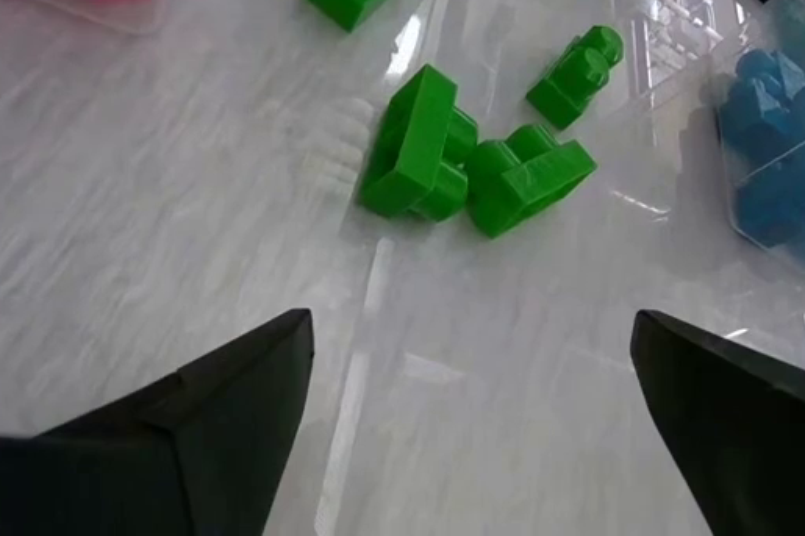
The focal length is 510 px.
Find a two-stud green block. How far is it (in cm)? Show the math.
Position in the image: (577, 75)
Edge pixels: (544, 115), (616, 33)
Apparent span = √((616 − 544)² + (115 − 33)²) = 109 px
True span ≈ 6.6 cm
Distance from the camera = focal length × true span ÷ apparent span = 510 × 6.6 ÷ 109 = 30.9 cm
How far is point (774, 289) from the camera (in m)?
0.36
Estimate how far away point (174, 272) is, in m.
0.17
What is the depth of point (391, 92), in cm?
25.3
